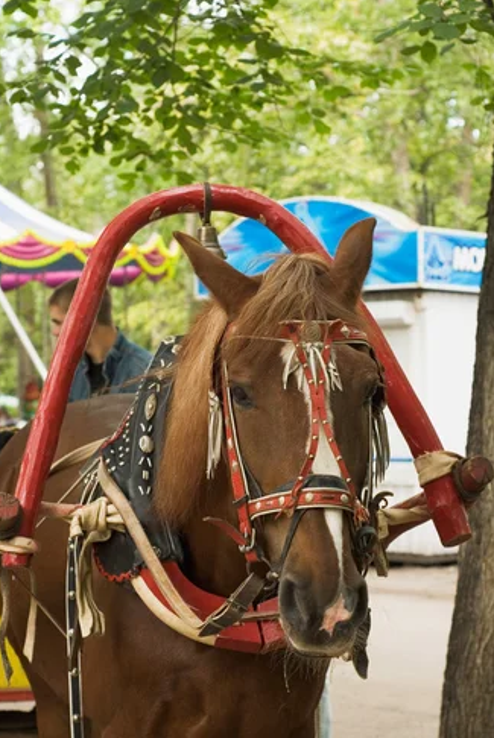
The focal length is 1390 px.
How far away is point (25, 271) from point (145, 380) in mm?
10147

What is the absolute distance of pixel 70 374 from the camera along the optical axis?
353cm

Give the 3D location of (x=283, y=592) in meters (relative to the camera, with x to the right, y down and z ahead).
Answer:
(0.07, 0.42, 2.60)

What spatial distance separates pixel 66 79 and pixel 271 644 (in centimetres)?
387

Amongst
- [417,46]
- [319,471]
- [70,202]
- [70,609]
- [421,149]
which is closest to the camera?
[319,471]

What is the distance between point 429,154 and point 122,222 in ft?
74.8

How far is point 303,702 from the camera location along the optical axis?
3312 mm

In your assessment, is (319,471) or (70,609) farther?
(70,609)

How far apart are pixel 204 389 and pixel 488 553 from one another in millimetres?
2638

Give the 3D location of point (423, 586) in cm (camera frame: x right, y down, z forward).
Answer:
(174, 215, 1359)

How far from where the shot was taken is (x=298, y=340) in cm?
283

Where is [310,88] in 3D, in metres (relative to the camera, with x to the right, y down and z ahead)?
(0.39, -1.70, 8.41)

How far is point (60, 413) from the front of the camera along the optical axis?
3.52m

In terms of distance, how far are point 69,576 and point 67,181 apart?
29.0m

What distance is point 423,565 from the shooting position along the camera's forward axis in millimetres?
15067

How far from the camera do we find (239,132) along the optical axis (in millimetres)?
7089

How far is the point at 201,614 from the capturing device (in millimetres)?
3179

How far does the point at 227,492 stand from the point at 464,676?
262 cm

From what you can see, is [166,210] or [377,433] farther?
[166,210]

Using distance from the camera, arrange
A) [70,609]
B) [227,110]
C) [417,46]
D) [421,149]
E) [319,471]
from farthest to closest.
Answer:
[421,149] > [227,110] > [417,46] > [70,609] > [319,471]

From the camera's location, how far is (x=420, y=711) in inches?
324

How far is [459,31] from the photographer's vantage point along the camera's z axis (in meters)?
4.70

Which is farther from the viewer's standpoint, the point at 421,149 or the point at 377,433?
the point at 421,149
